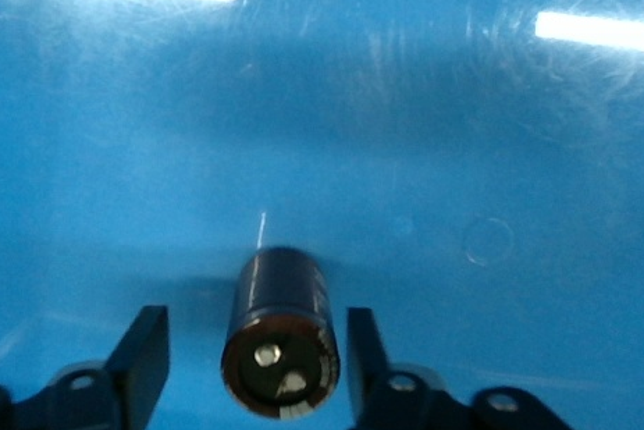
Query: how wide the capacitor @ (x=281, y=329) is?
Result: 1.1 inches
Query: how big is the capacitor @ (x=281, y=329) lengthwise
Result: 2.0 inches
